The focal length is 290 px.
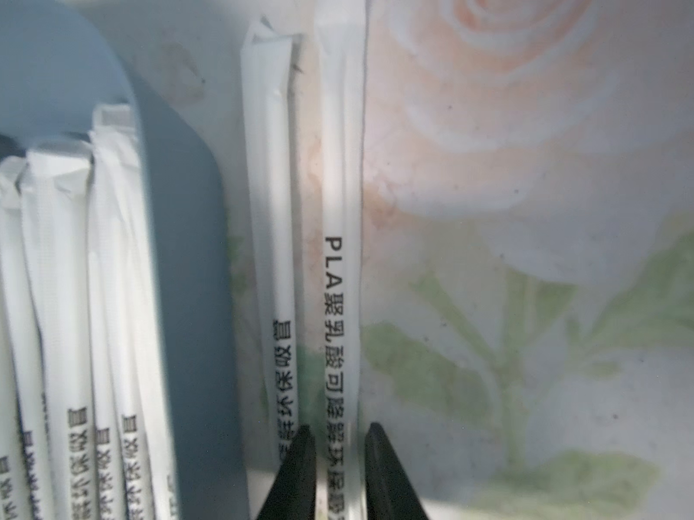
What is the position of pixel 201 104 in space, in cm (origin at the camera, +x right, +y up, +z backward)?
(-4.6, 4.5, -8.9)

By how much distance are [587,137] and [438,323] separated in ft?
0.205

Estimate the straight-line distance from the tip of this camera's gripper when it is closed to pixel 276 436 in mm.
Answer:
18

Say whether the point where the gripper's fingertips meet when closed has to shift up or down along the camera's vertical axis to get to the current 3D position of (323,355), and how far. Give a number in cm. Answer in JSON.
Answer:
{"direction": "up", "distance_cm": 2.4}

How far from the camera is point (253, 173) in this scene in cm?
8.8

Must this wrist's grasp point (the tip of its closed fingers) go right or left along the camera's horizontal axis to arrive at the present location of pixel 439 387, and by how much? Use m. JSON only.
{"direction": "right", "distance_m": 0.034}

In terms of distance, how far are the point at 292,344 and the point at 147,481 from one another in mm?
67

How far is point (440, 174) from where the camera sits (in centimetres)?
8.8

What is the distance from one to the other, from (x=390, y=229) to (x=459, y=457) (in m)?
0.071

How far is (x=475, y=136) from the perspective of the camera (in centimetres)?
8.7

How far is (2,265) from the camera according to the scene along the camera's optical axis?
0.299ft

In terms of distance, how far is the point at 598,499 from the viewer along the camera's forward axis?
92mm

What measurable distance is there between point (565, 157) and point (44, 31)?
0.135 m

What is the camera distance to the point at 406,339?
0.092 meters

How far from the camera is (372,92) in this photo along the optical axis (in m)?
0.087

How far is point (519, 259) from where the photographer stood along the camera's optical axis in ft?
0.290

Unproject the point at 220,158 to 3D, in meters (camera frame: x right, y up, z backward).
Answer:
(-0.039, 0.029, -0.089)

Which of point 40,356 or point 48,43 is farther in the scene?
point 40,356

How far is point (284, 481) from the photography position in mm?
67

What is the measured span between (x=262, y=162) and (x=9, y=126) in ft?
0.271

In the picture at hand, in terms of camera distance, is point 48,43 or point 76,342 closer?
point 48,43

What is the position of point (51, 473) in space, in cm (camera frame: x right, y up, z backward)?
(-10.5, -7.1, -9.5)

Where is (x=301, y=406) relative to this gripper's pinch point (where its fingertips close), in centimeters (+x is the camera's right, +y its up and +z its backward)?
(-1.0, 0.7, -0.1)

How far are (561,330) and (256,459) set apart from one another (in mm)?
104
